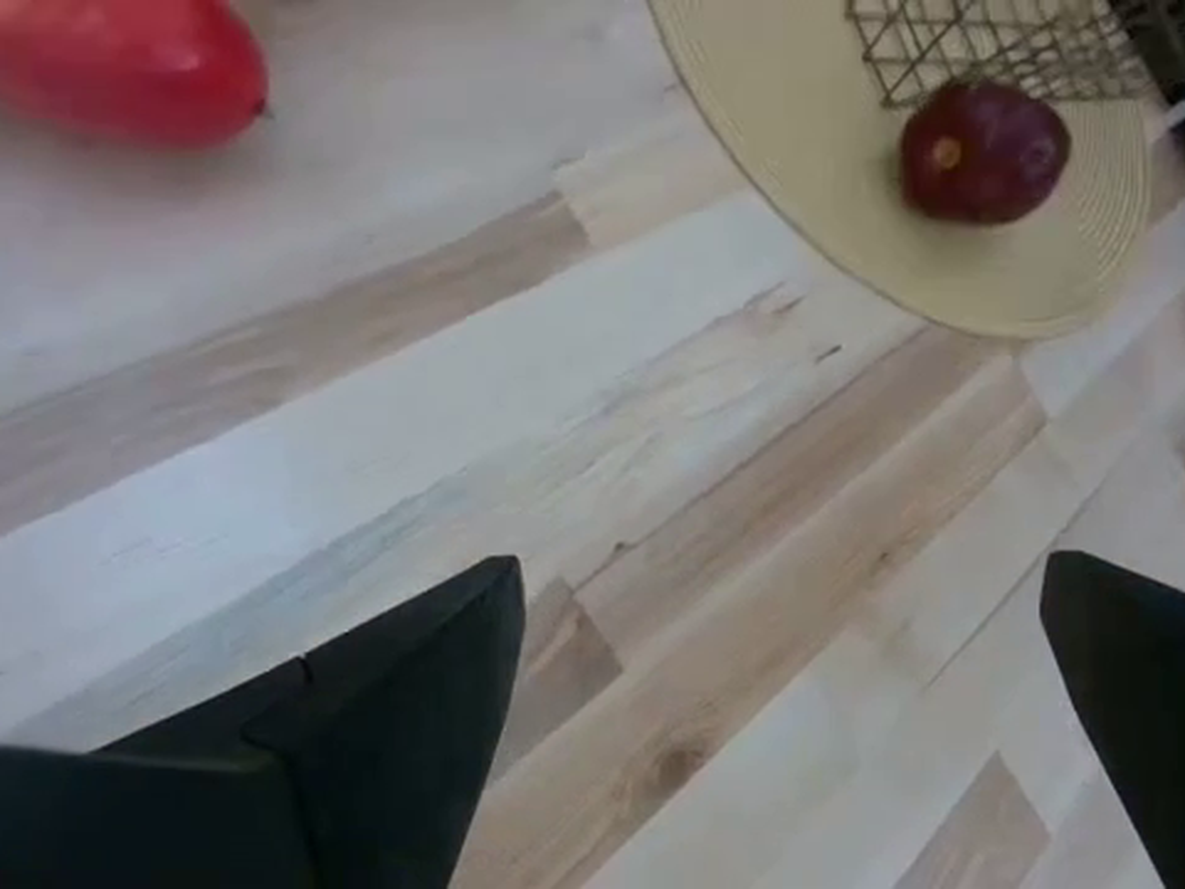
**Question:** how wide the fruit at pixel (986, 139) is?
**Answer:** roughly 3.1 inches

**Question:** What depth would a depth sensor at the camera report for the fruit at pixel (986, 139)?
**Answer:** roughly 14.5 inches

